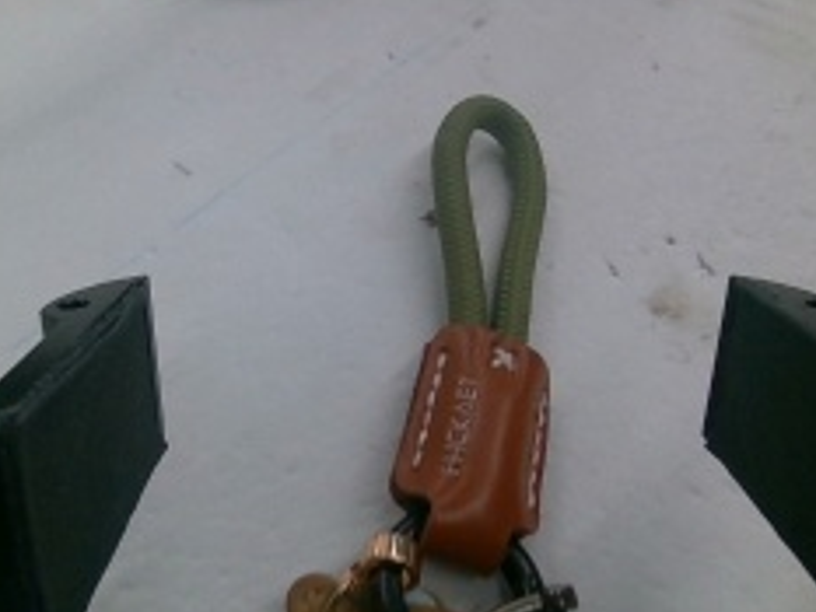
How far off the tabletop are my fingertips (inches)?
1.0 inches
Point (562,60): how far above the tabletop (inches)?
0.0 inches
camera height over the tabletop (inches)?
4.8 inches
